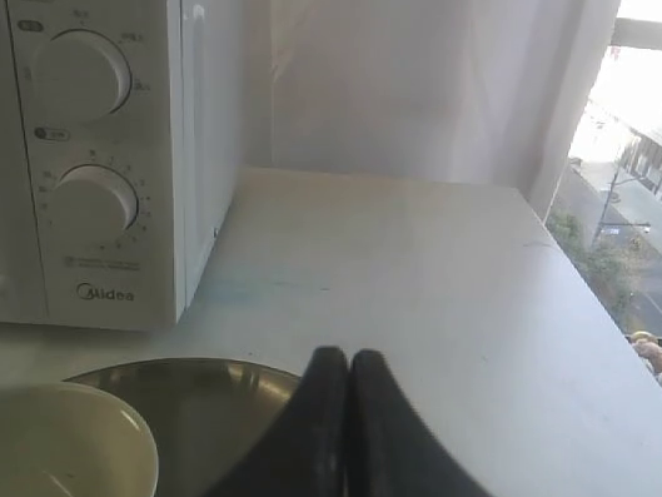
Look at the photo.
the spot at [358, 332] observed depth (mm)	418
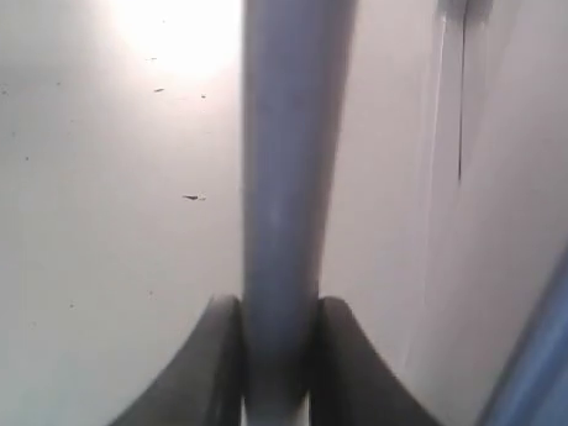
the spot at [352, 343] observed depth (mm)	99
